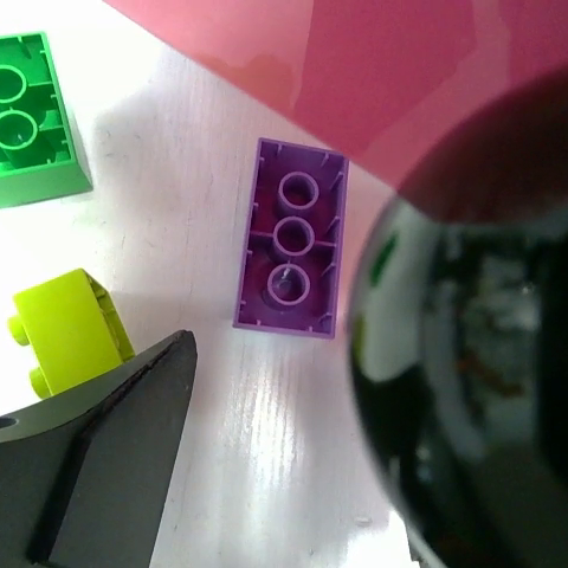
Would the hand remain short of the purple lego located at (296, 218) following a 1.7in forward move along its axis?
no
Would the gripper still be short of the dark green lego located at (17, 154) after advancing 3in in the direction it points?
no
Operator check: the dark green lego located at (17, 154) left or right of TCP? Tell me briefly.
Left!
